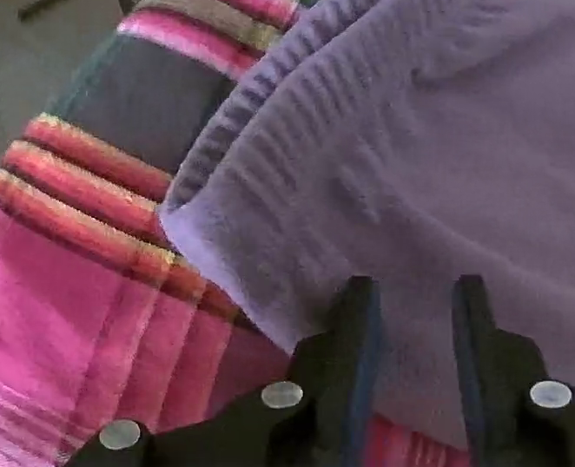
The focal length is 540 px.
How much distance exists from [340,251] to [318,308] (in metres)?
0.02

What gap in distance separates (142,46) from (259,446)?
12.3cm

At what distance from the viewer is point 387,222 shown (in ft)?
0.46

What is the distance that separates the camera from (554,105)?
0.559 feet

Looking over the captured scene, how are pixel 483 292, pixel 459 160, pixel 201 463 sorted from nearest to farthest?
pixel 201 463 → pixel 483 292 → pixel 459 160

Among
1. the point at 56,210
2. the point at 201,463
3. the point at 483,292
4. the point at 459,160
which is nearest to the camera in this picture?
the point at 201,463

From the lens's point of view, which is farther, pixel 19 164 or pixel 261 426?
pixel 19 164

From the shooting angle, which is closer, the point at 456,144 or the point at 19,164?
the point at 19,164

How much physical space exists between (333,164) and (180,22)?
0.230 feet

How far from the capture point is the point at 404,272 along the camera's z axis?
137mm

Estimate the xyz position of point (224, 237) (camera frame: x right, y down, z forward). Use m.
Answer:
(-0.013, 0.001, 0.111)

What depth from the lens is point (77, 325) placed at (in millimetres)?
123

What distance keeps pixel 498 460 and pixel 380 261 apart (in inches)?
2.88

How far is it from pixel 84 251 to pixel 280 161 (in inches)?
2.17

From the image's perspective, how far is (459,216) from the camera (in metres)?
0.15

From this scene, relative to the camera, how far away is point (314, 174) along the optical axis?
13.2 centimetres

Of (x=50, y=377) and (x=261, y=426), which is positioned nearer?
(x=261, y=426)

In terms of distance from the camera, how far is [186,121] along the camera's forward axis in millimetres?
147

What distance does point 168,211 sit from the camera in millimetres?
111

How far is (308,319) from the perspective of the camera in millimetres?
121

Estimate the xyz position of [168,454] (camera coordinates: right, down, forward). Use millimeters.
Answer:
(-20, 35, 78)

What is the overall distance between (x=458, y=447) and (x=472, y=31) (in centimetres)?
13.2

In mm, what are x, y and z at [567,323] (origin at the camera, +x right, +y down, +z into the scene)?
(83, 30, 144)
